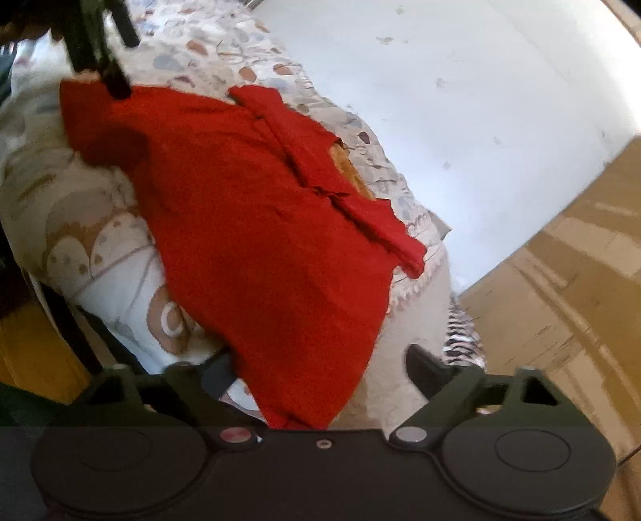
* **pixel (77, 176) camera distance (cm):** 15.4
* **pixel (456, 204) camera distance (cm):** 148.7
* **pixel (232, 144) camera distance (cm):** 30.0
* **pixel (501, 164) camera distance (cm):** 134.4
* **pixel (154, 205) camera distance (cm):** 17.2
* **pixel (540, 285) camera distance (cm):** 100.3
